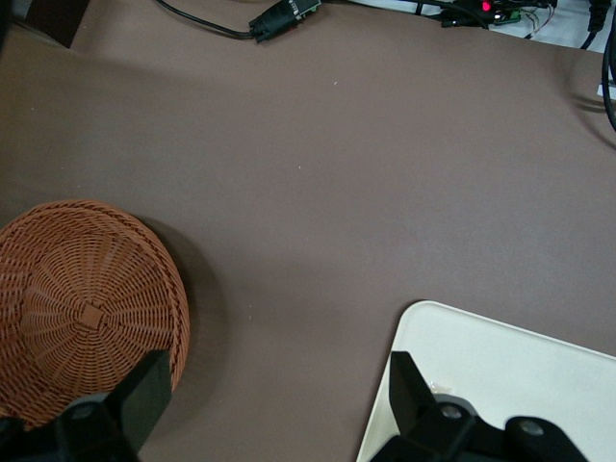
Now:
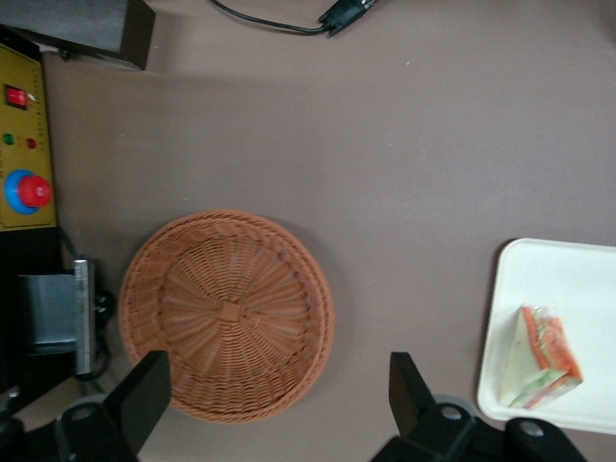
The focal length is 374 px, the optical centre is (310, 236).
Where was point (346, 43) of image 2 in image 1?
[273, 53]
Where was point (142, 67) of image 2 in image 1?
[66, 45]
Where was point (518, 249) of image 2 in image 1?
[425, 313]
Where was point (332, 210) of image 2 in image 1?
[225, 226]
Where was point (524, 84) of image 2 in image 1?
[459, 126]
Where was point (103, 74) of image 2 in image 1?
[27, 45]
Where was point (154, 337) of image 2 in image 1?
[7, 328]
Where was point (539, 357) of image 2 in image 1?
hidden
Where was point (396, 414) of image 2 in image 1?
on the gripper
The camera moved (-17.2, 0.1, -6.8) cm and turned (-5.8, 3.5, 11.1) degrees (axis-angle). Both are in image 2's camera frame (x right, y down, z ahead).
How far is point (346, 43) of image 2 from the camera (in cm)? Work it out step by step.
In image 1: (273, 53)
Lens distortion: small
With the camera's turn undone = (273, 53) rotated by (5.8, -3.5, -11.1) degrees = (206, 15)
Disparity in x = 206 − 346 = -140 px
Pixels from centre = 206 − 310 = -104 px
Depth = (focal length × move right − pixels from centre × move ahead) ÷ disparity = (374 × (-17.2) − (-104) × (-6.8)) ÷ (-140) = (-6432.8 − 707.2) ÷ (-140) = -7140 ÷ (-140) = 51.0 cm
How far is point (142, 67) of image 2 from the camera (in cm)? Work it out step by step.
In image 1: (66, 45)
Lens distortion: small
With the camera's turn undone = (66, 45) rotated by (5.8, -3.5, -11.1) degrees = (-23, 44)
Disparity in x = -23 − 142 = -165 px
Pixels from centre = -23 − 310 = -333 px
Depth = (focal length × move right − pixels from centre × move ahead) ÷ disparity = (374 × (-17.2) − (-333) × (-6.8)) ÷ (-165) = (-6432.8 − 2264.4) ÷ (-165) = -8697.2 ÷ (-165) = 52.7 cm
